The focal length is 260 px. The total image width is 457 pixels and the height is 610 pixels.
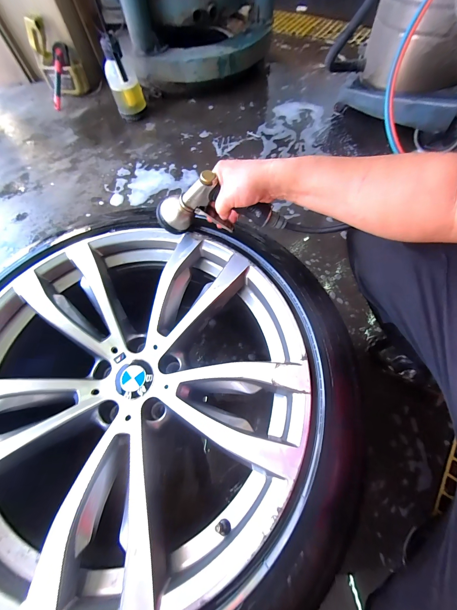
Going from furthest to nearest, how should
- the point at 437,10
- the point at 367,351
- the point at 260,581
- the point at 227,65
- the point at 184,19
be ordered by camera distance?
the point at 227,65 → the point at 184,19 → the point at 437,10 → the point at 367,351 → the point at 260,581

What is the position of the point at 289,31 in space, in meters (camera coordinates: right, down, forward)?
(0.426, -1.888, 1.785)

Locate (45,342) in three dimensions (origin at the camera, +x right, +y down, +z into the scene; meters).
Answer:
(-0.348, 0.073, 0.491)

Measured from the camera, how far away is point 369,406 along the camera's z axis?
24.72 inches

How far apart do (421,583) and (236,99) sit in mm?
1709

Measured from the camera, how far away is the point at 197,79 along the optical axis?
1.221m

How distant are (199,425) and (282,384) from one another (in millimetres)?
128

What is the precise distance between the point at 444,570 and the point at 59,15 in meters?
2.097

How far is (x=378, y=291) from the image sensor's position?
0.422m

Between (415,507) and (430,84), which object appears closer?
(415,507)

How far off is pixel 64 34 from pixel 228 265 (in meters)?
1.663

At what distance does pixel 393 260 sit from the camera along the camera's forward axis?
0.382 meters

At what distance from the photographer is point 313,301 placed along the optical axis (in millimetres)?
409

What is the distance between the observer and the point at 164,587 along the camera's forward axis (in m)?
0.279

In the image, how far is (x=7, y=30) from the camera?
1302 millimetres

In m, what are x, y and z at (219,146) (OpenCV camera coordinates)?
(-0.041, -0.694, 1.132)

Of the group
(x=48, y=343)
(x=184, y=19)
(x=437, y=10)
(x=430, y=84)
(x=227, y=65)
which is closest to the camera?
(x=48, y=343)

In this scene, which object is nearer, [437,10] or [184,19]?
[437,10]

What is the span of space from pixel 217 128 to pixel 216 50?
1.222 feet

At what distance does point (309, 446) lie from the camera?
321 mm

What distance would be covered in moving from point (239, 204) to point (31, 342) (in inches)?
17.73

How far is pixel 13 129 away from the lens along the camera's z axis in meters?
1.271

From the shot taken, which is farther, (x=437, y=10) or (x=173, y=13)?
(x=173, y=13)
